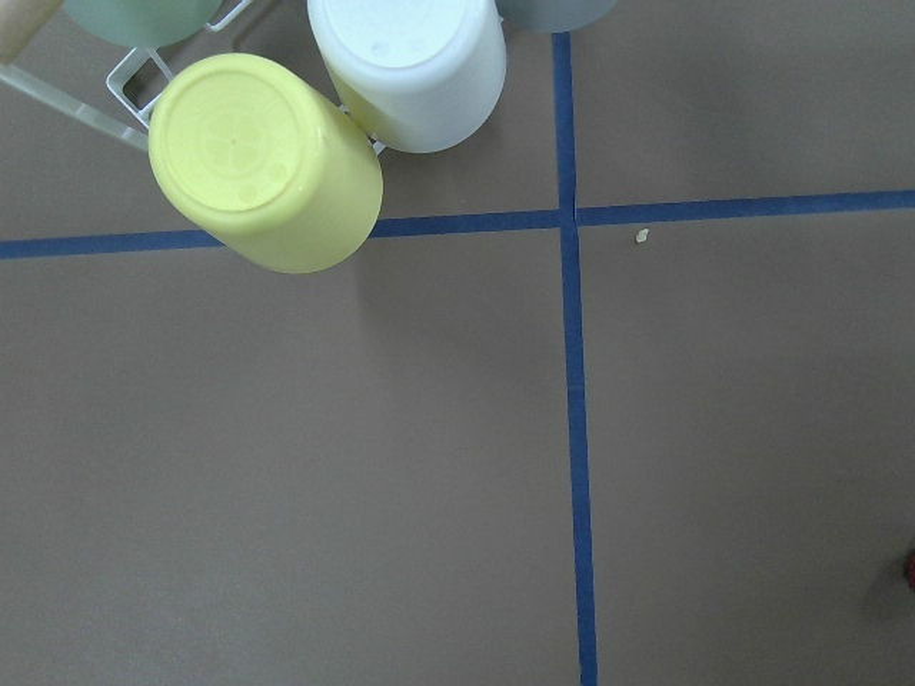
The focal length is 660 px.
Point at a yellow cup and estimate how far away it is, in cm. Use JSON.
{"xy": [255, 156], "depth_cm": 21.0}
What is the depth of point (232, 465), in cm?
37.5
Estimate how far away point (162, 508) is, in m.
0.378
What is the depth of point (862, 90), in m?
0.353
